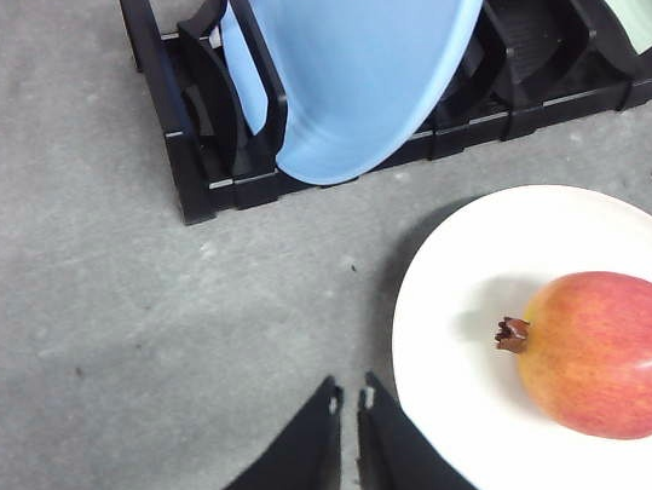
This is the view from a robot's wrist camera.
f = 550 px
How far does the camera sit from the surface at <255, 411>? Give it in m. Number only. 0.27
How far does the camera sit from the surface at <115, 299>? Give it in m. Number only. 0.29
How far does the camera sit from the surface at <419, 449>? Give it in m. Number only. 0.09
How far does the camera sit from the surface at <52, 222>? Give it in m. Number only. 0.30
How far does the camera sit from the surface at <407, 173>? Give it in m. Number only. 0.34
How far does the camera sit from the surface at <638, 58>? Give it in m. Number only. 0.37
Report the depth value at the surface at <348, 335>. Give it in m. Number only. 0.30
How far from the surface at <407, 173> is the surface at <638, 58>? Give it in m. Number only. 0.18
